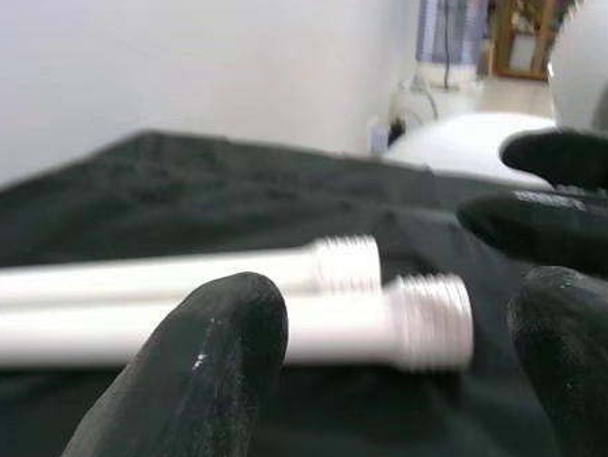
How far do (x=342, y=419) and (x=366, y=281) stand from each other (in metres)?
0.08

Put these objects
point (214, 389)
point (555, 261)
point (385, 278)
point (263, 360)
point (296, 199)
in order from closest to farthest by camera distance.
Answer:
point (214, 389), point (263, 360), point (555, 261), point (385, 278), point (296, 199)

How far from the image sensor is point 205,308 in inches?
3.10

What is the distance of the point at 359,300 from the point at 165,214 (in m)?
0.23

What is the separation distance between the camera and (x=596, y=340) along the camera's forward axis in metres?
0.07

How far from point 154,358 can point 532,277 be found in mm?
62

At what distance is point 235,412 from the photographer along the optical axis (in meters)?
0.07

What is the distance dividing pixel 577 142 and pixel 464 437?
15.0 cm

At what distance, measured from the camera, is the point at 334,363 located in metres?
0.28

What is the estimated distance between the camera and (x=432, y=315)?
27.4 centimetres

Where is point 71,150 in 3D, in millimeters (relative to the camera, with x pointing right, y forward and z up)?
(-213, 534, 71)

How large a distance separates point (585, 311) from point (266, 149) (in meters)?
0.53

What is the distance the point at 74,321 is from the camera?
27.5cm

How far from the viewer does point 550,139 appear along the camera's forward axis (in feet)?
0.87

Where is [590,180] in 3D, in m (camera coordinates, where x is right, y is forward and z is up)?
(0.138, 0.258, 0.023)

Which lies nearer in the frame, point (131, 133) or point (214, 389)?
point (214, 389)

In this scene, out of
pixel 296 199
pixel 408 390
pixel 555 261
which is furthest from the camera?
pixel 296 199

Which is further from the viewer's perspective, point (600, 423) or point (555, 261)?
point (555, 261)

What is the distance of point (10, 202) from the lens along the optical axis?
47.5 cm

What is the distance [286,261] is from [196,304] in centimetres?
23.8

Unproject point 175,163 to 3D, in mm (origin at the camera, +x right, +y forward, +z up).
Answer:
(-124, 557, 63)

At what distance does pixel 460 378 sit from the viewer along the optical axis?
27.6cm

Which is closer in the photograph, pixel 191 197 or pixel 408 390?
pixel 408 390
